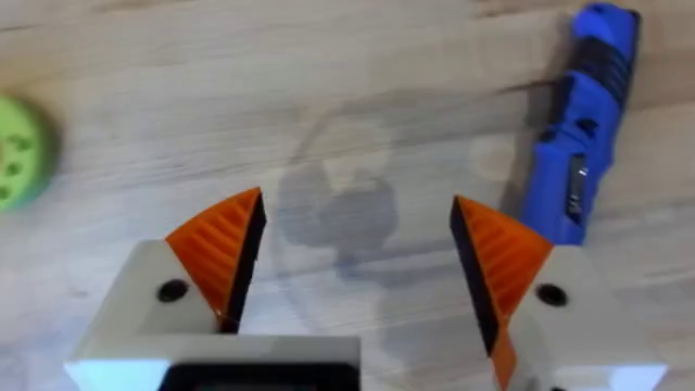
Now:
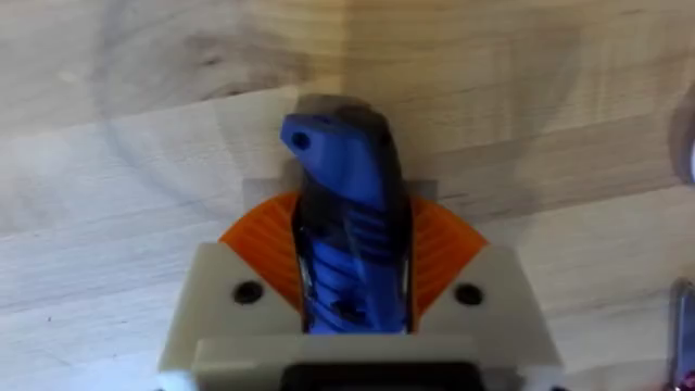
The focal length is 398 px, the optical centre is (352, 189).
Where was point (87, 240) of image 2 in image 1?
[358, 111]
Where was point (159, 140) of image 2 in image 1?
[417, 42]
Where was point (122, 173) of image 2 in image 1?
[391, 63]
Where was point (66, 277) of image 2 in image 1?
[337, 140]
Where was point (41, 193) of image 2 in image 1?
[341, 76]
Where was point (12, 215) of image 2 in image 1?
[320, 90]
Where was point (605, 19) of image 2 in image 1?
out of view
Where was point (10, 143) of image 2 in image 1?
[335, 42]
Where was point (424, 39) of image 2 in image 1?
out of view
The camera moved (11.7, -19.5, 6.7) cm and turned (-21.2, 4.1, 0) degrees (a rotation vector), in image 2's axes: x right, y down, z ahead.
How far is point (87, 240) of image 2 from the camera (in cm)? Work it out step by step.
In image 1: (358, 111)
Lens distortion: small
Without the rotation = (358, 111) rotated by (21.2, -4.1, 0) degrees = (328, -63)
Parallax in y = -63 - 240 = -303 px
Pixels from centre = -63 - 189 = -252 px
Depth = (focal length * move down - pixels from centre * move ahead) / parallax = (398 * (-19.5) - (-252) * 6.7) / (-303) = (-7761 - (-1688.4)) / (-303) = -6072.6 / (-303) = 20.0 cm
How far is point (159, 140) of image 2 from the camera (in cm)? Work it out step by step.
In image 1: (417, 42)
Lens distortion: small
Without the rotation = (417, 42) rotated by (21.2, -4.1, 0) degrees = (400, -160)
Parallax in y = -160 - 140 = -300 px
Pixels from centre = -160 - 189 = -349 px
Depth = (focal length * move down - pixels from centre * move ahead) / parallax = (398 * (-19.5) - (-349) * 6.7) / (-300) = (-7761 - (-2338.3)) / (-300) = -5422.7 / (-300) = 18.1 cm
